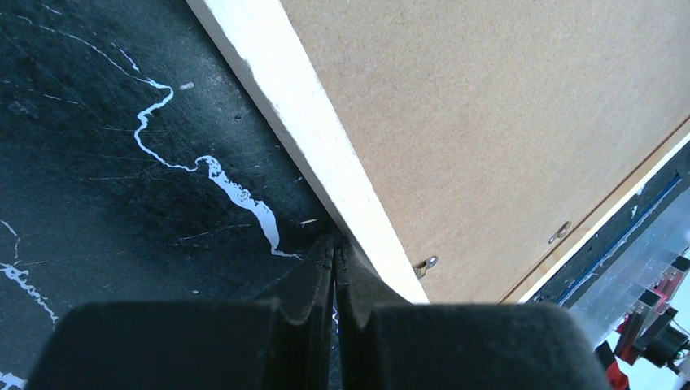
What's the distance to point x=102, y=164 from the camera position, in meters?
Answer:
roughly 0.091 m
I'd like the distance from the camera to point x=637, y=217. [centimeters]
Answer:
roughly 41.0 cm
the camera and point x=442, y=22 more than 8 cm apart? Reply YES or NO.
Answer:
YES
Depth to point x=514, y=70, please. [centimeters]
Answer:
roughly 16.2 cm
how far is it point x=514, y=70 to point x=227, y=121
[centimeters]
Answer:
roughly 13.4 cm
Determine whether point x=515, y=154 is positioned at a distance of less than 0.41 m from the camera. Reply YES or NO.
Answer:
YES
